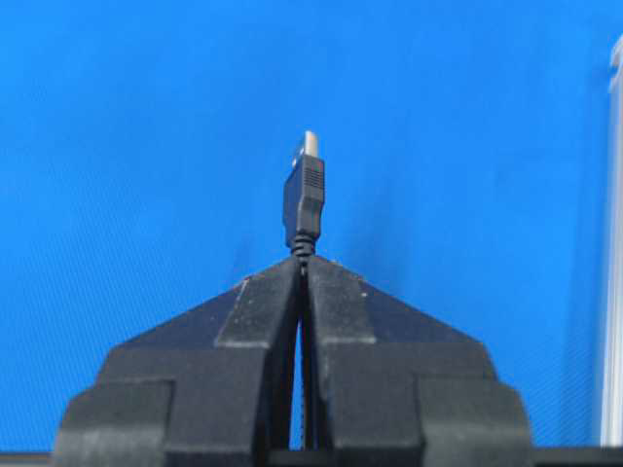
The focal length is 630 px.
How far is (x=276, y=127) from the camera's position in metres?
0.249

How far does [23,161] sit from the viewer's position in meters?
0.231

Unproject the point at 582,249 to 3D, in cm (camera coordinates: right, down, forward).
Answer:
(10.0, 0.3, 23.1)

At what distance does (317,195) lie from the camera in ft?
0.502

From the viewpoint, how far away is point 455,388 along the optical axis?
0.264ft

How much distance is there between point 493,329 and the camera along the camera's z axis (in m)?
0.210

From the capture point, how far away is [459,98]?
0.870 ft

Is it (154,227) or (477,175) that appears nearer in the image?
(154,227)

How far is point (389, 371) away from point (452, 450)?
1.3cm

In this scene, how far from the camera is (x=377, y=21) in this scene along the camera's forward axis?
28.6cm

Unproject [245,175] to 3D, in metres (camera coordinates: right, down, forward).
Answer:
(-0.023, -0.025, 0.236)

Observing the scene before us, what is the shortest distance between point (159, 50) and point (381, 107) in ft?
0.315

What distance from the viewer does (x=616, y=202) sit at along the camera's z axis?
226 millimetres

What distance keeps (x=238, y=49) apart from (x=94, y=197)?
92 mm

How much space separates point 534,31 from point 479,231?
118 mm

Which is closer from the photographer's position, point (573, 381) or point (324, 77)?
point (573, 381)

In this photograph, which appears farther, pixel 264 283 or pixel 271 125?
pixel 271 125
